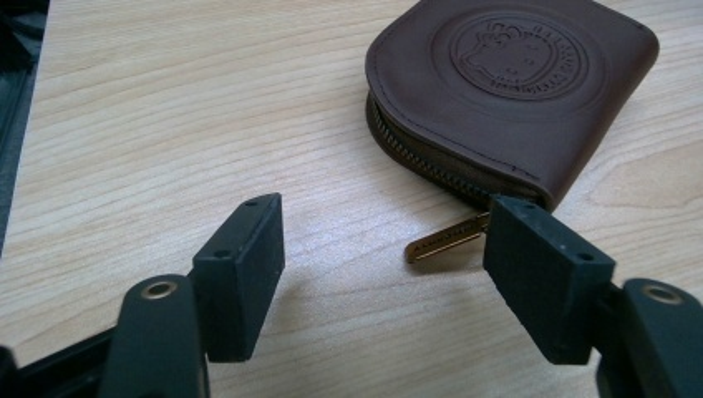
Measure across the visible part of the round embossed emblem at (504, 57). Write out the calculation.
Actual size ~ 4.9 cm
Endpoints: (451, 57), (586, 57)
Apparent size = 586 - 451 = 135 px
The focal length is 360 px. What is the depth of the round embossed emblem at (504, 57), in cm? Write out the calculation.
Distance from the camera = focal length * actual size / apparent size = 360 * 4.9 / 135 = 13.1 cm
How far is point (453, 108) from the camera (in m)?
0.119
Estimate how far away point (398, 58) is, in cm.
13.0
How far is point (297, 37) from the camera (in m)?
0.177
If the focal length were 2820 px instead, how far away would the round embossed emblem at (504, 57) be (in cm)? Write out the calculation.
Distance from the camera = focal length * actual size / apparent size = 2820 * 4.9 / 135 = 102.4 cm
